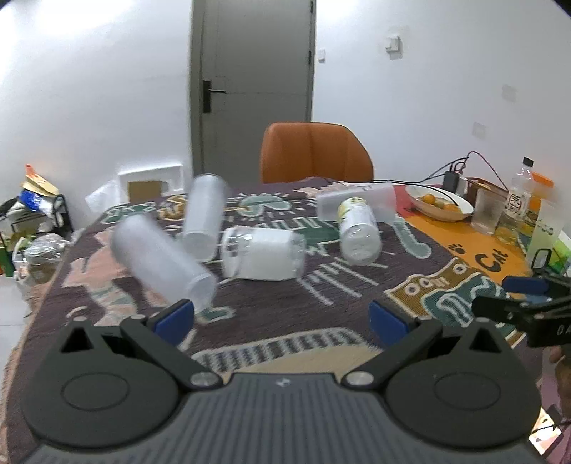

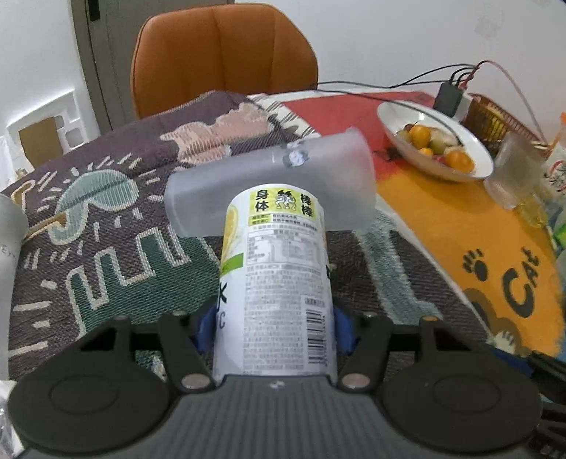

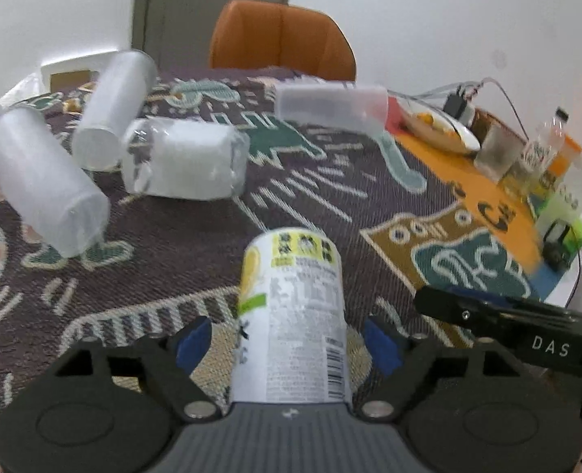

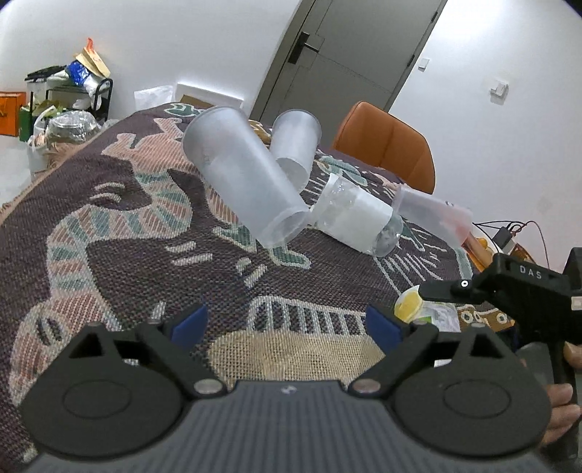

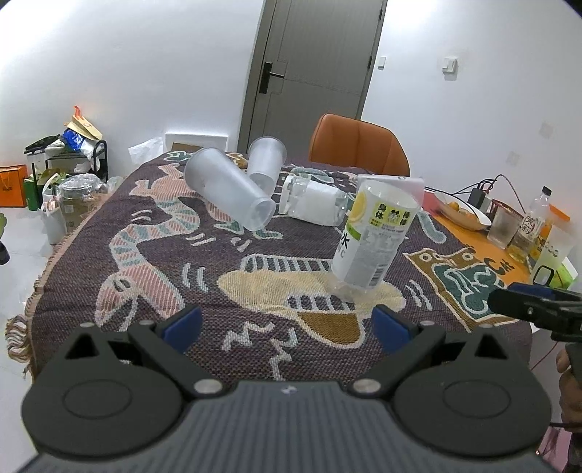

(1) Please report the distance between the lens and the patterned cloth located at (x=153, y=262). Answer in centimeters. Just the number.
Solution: 27.9
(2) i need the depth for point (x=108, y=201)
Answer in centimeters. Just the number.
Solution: 37.4
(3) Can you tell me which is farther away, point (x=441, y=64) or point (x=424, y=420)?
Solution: point (x=441, y=64)
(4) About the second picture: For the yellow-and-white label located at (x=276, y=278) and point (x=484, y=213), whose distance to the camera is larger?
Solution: point (x=484, y=213)
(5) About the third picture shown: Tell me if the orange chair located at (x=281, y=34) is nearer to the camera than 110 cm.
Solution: yes
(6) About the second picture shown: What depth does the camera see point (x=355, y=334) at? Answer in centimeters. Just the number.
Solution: 9.3
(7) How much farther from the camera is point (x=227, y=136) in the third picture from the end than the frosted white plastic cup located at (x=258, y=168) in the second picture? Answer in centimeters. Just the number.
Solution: 4.1
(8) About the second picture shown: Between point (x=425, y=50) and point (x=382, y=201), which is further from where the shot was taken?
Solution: point (x=425, y=50)
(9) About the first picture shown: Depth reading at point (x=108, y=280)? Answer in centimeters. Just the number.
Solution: 32.0
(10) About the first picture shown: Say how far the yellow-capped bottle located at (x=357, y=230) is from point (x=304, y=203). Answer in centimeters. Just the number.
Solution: 22.3
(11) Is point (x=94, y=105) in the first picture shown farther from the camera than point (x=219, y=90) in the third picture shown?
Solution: yes
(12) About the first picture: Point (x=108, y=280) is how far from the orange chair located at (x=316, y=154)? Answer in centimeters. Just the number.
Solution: 86.6
